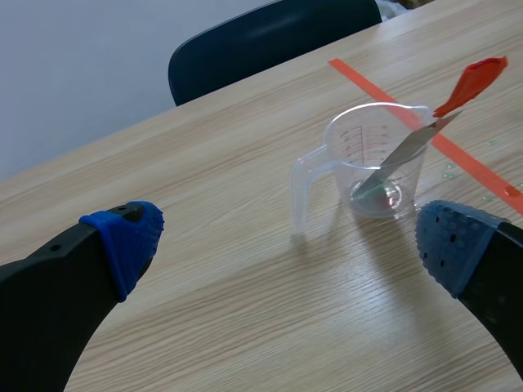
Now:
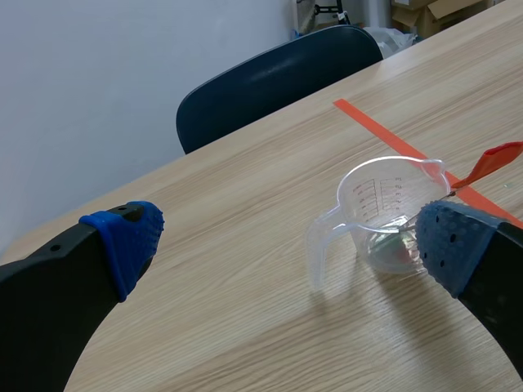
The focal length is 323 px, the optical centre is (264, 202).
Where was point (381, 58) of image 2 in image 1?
[380, 20]
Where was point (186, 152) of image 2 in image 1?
[177, 104]
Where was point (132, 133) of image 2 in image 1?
[123, 86]
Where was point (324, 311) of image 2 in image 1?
[303, 251]
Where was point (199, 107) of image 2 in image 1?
[193, 58]
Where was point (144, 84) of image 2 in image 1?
[137, 36]
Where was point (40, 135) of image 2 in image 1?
[26, 77]
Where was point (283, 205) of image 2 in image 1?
[272, 155]
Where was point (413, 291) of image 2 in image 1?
[391, 234]
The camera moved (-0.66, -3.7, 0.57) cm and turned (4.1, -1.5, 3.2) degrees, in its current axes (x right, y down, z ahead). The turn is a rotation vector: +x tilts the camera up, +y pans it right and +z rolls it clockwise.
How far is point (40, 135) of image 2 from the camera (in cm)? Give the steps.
In image 1: (26, 77)
Lens distortion: small
Corrected for the turn = (26, 77) rotated by (-4.1, 1.5, -3.2) degrees = (38, 117)
Parallax in y = 117 - 135 = -18 px
Pixels from centre = 117 - 202 = -85 px
Depth = (focal length * move down - pixels from centre * move ahead) / parallax = (323 * (-3.7) - (-85) * 0.57) / (-18) = (-1195.1 - (-48.45)) / (-18) = -1146.65 / (-18) = 63.7 cm
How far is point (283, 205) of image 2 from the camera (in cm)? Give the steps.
In image 1: (272, 155)
Lens distortion: small
Corrected for the turn = (272, 155) rotated by (-4.1, 1.5, -3.2) degrees = (278, 178)
Parallax in y = 178 - 205 = -27 px
Pixels from centre = 178 - 202 = -24 px
Depth = (focal length * move down - pixels from centre * move ahead) / parallax = (323 * (-3.7) - (-24) * 0.57) / (-27) = (-1195.1 - (-13.68)) / (-27) = -1181.42 / (-27) = 43.8 cm
